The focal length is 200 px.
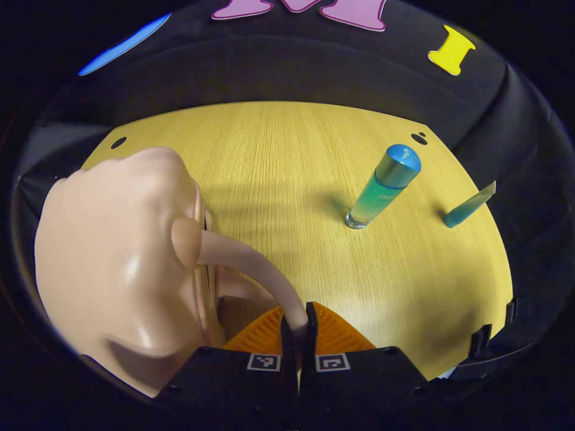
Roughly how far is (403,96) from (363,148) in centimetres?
28.4

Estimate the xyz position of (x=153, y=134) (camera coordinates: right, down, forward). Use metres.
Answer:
(-0.343, -0.232, 0.352)

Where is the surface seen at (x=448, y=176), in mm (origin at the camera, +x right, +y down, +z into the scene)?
(408, -118, 350)

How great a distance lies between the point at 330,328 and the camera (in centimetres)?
9.6

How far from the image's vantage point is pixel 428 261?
0.774 ft

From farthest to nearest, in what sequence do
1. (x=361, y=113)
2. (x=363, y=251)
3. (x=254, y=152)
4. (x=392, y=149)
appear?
1. (x=361, y=113)
2. (x=254, y=152)
3. (x=363, y=251)
4. (x=392, y=149)

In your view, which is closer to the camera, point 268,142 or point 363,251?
point 363,251

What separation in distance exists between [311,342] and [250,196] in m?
0.230

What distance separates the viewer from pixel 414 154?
0.140m

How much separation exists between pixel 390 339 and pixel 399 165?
0.241 metres

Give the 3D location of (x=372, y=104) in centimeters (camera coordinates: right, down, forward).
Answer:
(23.7, -36.6, 42.3)

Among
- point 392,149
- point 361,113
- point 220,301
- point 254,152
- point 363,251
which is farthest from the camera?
point 361,113

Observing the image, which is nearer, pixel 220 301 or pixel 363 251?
pixel 220 301

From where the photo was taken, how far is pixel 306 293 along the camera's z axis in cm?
21.0

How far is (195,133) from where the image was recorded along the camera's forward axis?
0.346m

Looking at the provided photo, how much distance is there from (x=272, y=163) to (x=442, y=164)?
0.448 m

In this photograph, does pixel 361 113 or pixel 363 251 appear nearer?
pixel 363 251

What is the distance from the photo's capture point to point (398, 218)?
27.3 cm

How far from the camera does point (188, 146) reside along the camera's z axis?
325 mm

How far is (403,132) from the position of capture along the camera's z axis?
16.48 inches

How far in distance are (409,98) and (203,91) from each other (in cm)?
56.6

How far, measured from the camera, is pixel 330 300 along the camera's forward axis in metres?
0.206

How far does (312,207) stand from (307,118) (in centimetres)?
27.1
